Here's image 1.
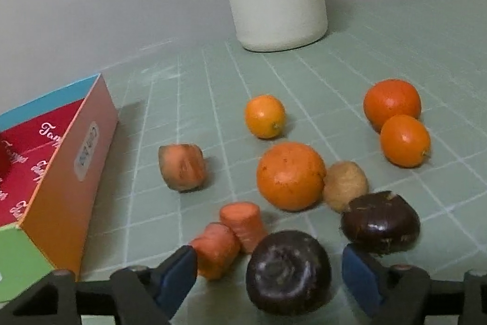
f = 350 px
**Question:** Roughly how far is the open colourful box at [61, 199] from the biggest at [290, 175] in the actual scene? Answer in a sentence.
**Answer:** The Euclidean distance from the open colourful box at [61, 199] to the biggest at [290, 175] measures 14.1cm.

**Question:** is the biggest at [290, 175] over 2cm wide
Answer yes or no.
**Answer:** yes

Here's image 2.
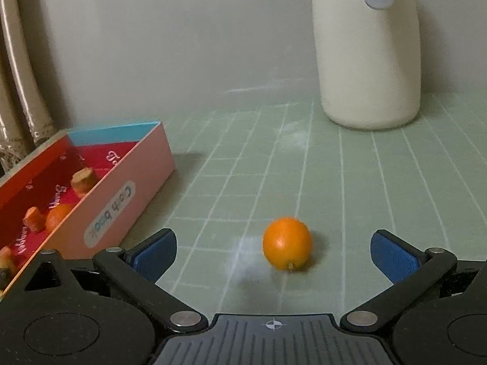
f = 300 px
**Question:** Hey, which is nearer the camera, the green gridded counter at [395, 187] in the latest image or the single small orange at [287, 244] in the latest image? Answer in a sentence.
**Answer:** Of the green gridded counter at [395, 187] in the latest image and the single small orange at [287, 244] in the latest image, the shallower in depth is the single small orange.

